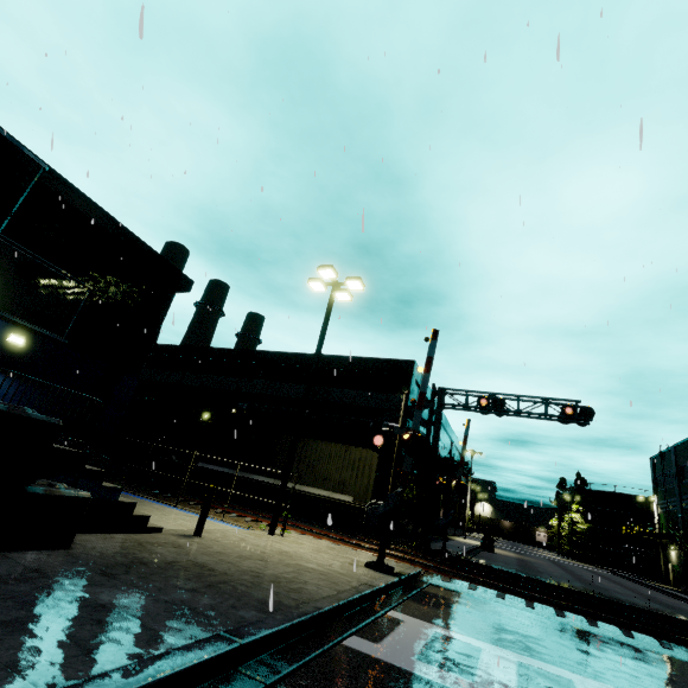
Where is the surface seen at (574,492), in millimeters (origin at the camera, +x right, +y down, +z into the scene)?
(41070, 26635, 67365)

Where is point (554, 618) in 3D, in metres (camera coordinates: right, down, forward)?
(5.84, 7.63, 10.54)

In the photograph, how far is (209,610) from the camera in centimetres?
490

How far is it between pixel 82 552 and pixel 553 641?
9.68m

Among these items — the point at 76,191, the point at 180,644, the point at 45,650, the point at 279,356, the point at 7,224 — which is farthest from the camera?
the point at 279,356

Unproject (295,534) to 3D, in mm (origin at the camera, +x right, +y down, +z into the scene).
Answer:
(-1789, 7161, 14303)

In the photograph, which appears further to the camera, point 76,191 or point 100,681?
point 76,191

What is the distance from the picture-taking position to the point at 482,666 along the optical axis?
5.94 meters

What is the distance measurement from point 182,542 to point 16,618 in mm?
5208

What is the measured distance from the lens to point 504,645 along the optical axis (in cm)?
726

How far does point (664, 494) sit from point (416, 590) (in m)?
53.3

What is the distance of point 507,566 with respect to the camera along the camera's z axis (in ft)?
81.1

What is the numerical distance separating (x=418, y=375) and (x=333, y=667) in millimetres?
22418

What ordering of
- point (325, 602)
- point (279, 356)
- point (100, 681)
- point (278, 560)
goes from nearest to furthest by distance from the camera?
point (100, 681), point (325, 602), point (278, 560), point (279, 356)

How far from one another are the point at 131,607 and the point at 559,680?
6546 mm

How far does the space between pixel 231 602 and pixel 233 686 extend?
1.81 meters

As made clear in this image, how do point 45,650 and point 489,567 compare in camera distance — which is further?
point 489,567

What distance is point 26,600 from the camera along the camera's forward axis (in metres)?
4.03

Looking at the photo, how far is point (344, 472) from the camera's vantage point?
19506mm

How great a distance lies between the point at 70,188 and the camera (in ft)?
49.5

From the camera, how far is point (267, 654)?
4.52m

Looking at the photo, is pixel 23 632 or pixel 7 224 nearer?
pixel 23 632

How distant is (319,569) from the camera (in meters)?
8.90
